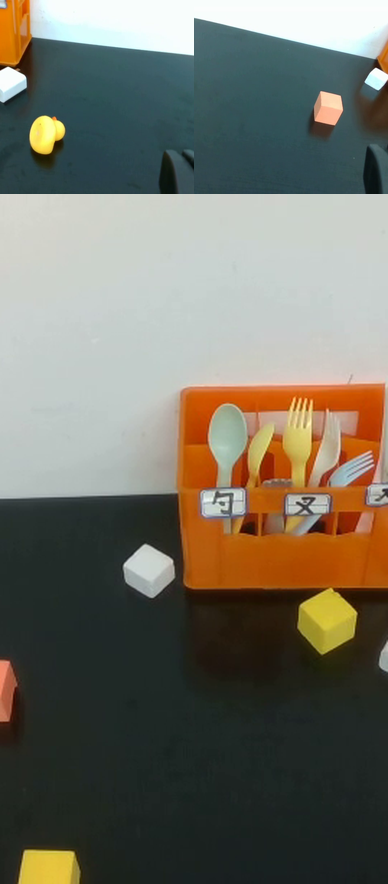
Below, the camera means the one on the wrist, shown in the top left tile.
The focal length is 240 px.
The physical width of the yellow duck at 47,134 comes out to 5.4 cm.
